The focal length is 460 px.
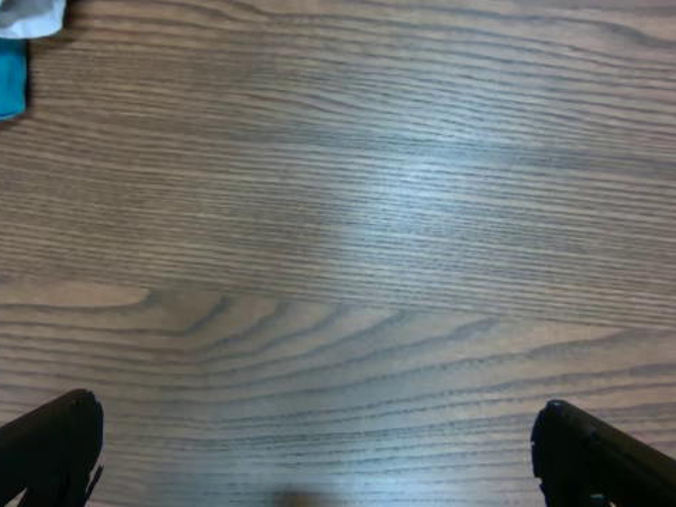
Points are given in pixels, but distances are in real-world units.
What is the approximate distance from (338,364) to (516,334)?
96mm

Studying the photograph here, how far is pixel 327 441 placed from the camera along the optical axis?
24.6cm

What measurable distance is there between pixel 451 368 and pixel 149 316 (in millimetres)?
164

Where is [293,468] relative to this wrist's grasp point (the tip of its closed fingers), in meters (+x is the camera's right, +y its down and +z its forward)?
(-0.020, 0.083, 0.152)

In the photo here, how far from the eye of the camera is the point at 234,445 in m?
0.24

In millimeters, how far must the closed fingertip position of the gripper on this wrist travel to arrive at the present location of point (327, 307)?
148

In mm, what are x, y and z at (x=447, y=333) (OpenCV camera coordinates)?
(58, 42, 245)

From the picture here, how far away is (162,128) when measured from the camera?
0.24m

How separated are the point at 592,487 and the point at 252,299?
0.19 meters

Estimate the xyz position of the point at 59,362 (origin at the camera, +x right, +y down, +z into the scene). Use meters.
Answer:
(-0.151, 0.059, 0.241)

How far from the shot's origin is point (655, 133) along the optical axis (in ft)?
0.80

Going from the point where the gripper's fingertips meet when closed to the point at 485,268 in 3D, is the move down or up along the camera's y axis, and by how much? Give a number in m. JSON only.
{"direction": "up", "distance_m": 0.026}

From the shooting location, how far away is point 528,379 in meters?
0.25

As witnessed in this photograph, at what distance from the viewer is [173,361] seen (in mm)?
243

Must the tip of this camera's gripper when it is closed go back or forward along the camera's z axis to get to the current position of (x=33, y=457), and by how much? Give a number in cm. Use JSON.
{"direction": "back", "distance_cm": 2.4}

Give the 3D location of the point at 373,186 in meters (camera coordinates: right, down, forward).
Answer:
(0.019, -0.035, 0.241)

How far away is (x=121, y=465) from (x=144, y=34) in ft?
0.76

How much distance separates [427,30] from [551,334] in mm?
173

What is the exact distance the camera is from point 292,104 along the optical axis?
0.24m

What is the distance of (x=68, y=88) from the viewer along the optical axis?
0.23 metres

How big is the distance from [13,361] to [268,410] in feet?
0.46

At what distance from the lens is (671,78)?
24.2 centimetres
